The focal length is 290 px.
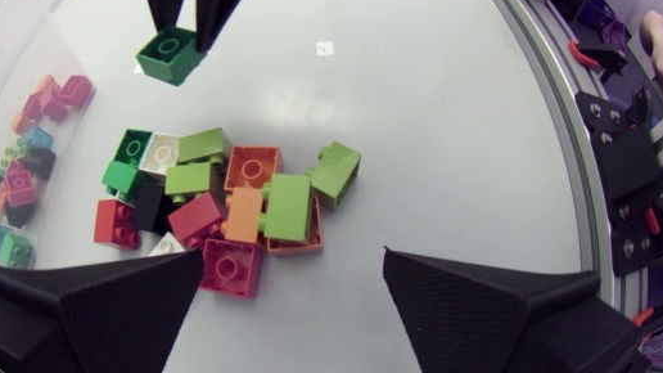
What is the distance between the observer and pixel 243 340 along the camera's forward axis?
16.1cm

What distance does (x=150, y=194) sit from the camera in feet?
0.526

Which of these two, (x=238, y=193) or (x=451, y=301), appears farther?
(x=238, y=193)

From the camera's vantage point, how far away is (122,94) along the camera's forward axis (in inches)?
9.07

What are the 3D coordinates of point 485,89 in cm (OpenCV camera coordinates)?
(14.2, -8.6, 22.9)

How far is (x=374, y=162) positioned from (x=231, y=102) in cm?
12.4

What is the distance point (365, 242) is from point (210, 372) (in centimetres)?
13.6

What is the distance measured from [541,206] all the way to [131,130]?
33.3 centimetres

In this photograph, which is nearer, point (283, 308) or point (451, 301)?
point (451, 301)

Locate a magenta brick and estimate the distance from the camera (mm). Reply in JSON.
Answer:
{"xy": [230, 266], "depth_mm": 165}

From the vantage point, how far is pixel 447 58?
9.44 inches

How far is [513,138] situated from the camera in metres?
0.212

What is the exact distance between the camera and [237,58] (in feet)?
0.786

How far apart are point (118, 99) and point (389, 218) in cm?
27.8

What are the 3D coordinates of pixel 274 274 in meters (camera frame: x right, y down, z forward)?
(-0.035, 0.056, 0.176)

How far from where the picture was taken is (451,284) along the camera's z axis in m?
0.068

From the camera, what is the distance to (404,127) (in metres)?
0.213
